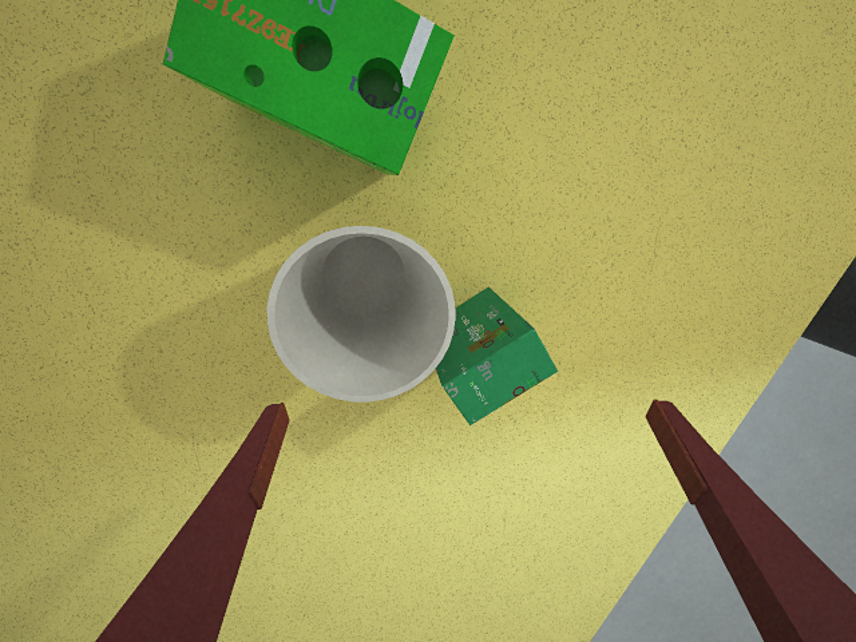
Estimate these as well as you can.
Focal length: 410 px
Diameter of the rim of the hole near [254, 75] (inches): 0.3
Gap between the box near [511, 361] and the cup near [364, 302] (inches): 0.4
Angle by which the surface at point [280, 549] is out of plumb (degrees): 90
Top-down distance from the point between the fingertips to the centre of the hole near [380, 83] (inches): 3.5
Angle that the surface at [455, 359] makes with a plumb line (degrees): 0
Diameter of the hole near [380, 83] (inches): 0.7
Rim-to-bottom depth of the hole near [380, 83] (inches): 0.7
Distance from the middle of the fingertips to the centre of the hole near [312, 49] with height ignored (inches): 4.1
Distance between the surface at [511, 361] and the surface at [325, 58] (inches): 5.9
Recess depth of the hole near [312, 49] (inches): 0.5
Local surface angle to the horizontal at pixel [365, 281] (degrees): 0
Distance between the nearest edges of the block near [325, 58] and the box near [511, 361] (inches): 3.6
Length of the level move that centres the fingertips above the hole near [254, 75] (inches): 4.2
